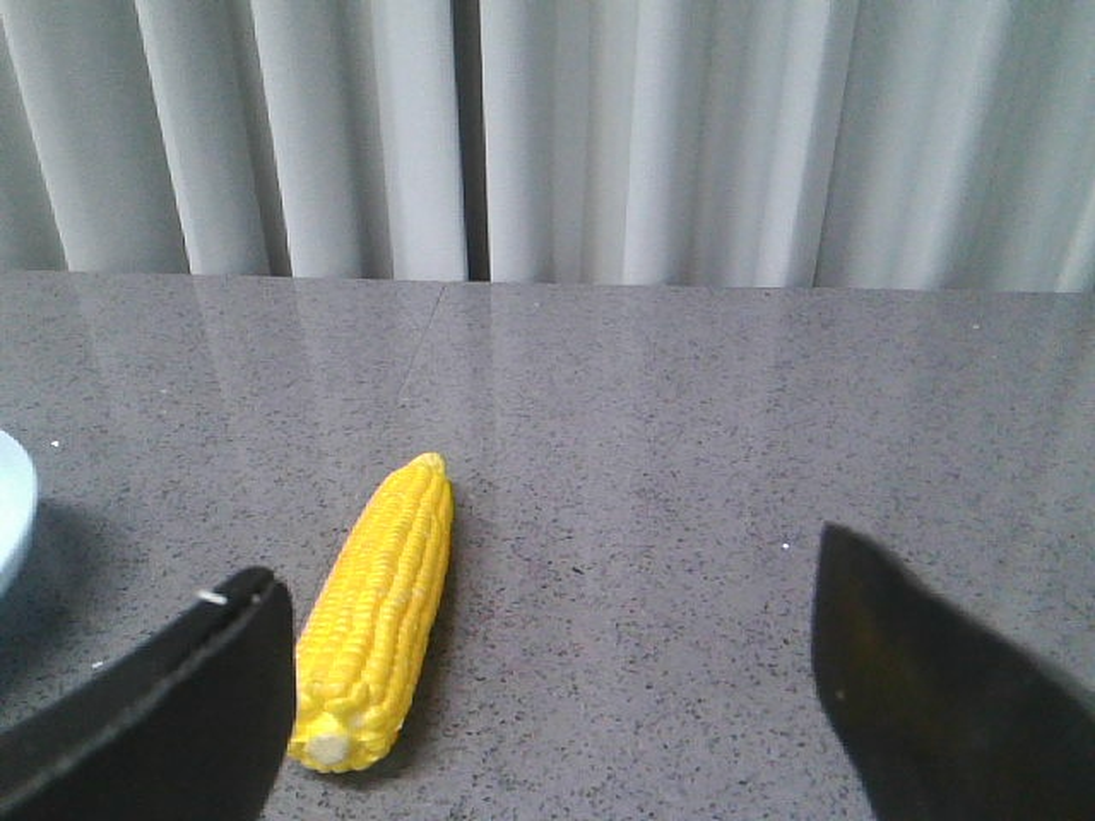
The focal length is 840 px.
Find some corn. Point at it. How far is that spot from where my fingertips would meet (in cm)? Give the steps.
Where the fingertips would meet: pixel (563, 621), depth ≈ 11.7 cm
Corn: pixel (366, 631), depth ≈ 31.0 cm
Forward = object depth − fingertip depth = 31.0 − 11.7 = 19.3 cm
Right of the fingertips ≈ -6.7 cm
Down from the fingertips ≈ 5.7 cm
Straight-line distance = √(forward² + right² + down²) = √(19.3² + (-6.7)² + 5.7²) = 21.2 cm
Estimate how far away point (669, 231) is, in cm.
70.9
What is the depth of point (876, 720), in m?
0.099
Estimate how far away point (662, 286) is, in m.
0.719
